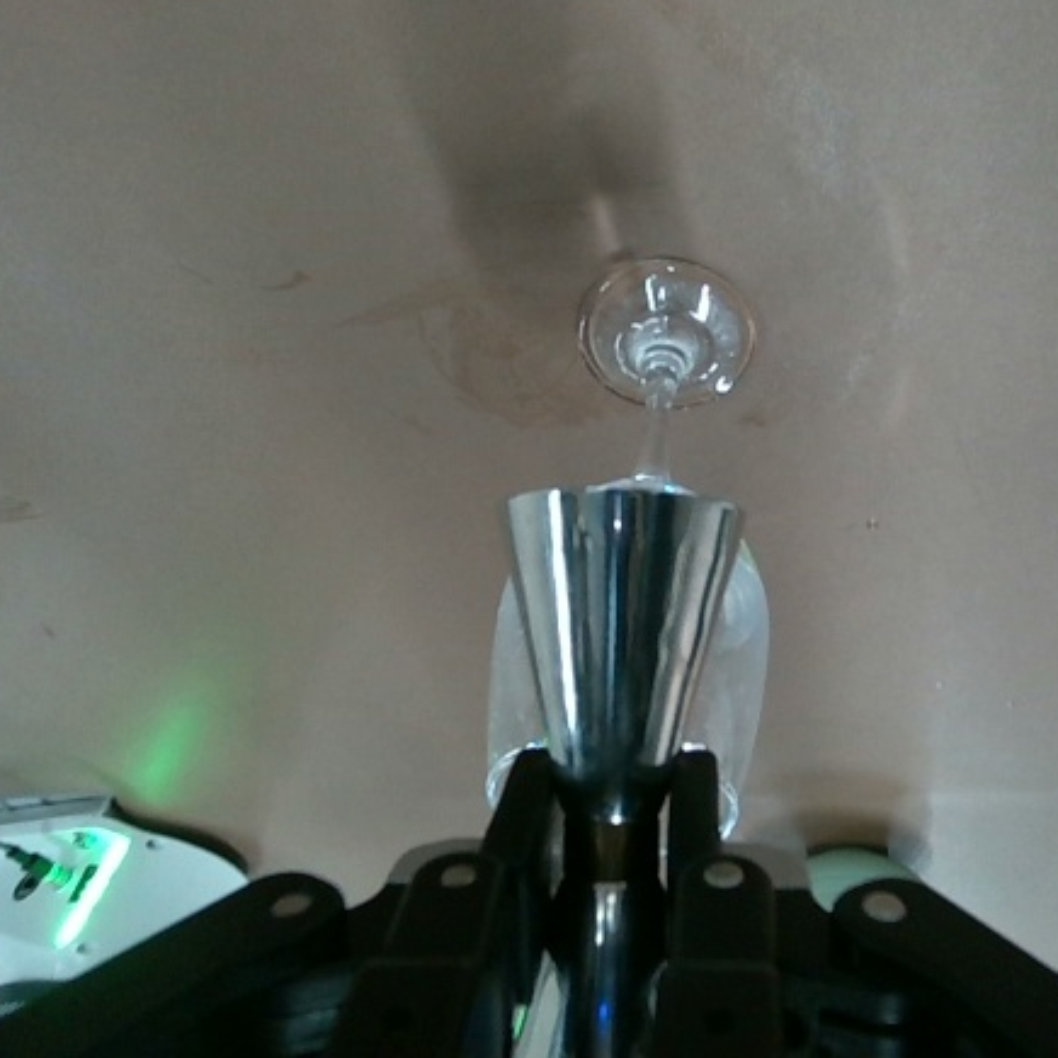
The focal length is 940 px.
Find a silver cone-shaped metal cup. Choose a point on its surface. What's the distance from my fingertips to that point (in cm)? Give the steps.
Where the fingertips would meet: at (613, 841), depth: about 16.4 cm
Silver cone-shaped metal cup: at (624, 566), depth: about 14.1 cm
Ahead = object depth - fingertip depth = 14.1 - 16.4 = -2.3 cm
Right of the fingertips: about 0.3 cm
Down from the fingertips: about -5.0 cm
Distance = sqrt(ahead^2 + right^2 + down^2) = sqrt((-2.3)^2 + 0.3^2 + (-5.0)^2) = 5.5 cm
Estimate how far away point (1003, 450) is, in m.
0.397
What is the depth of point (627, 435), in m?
0.407
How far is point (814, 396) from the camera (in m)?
0.384
